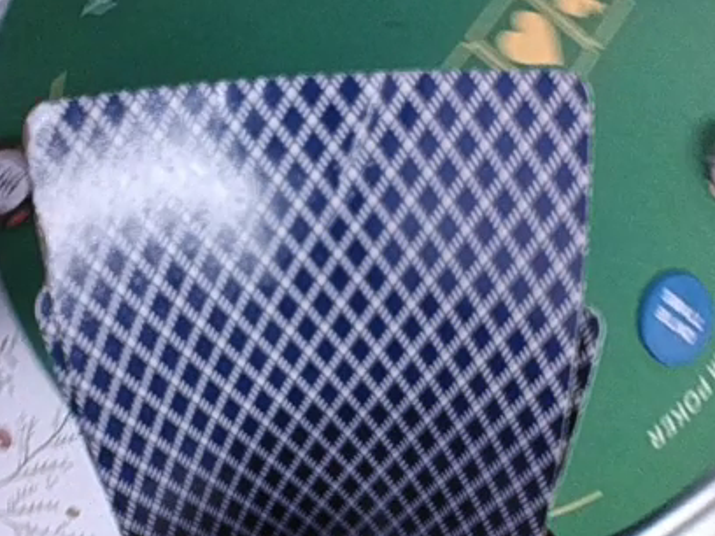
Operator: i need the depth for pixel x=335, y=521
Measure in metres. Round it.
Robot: 0.06m
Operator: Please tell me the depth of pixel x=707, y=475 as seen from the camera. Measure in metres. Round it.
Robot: 0.30m
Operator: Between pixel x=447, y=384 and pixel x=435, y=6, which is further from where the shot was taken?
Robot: Pixel x=435, y=6
